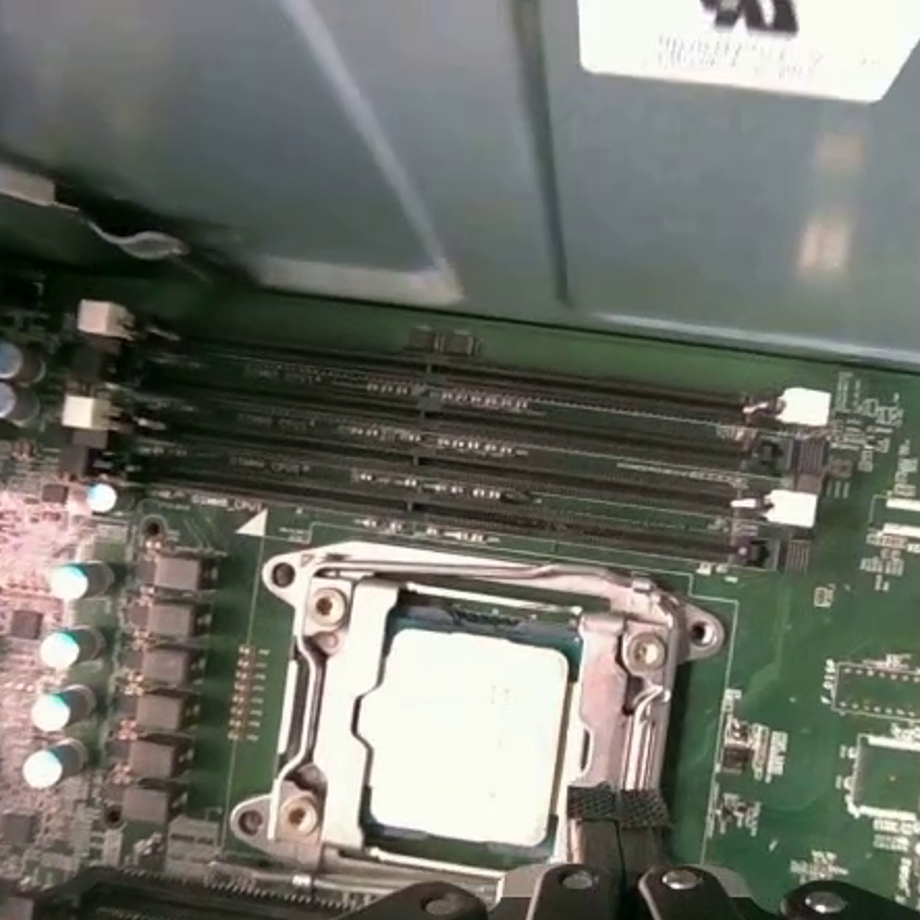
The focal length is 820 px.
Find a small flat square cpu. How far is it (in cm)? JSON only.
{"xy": [460, 732], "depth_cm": 17.7}
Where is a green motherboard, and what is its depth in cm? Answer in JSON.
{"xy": [900, 688], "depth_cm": 18.2}
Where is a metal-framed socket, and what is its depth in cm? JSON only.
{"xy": [322, 615], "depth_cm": 18.1}
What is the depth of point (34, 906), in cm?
16.9
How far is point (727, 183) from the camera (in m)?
0.106
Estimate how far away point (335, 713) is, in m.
0.180
